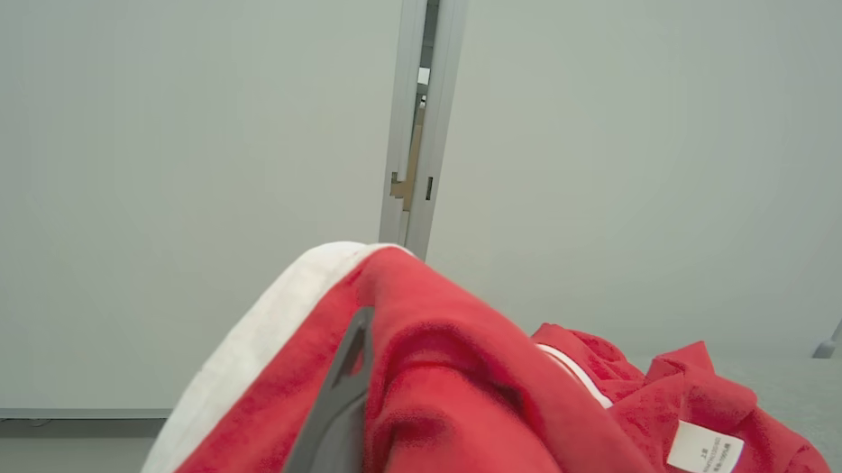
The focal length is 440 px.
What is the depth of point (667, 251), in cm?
78.2
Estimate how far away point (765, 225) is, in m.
0.787
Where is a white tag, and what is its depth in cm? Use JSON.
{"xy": [705, 450], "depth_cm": 25.6}
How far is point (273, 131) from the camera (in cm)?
61.5
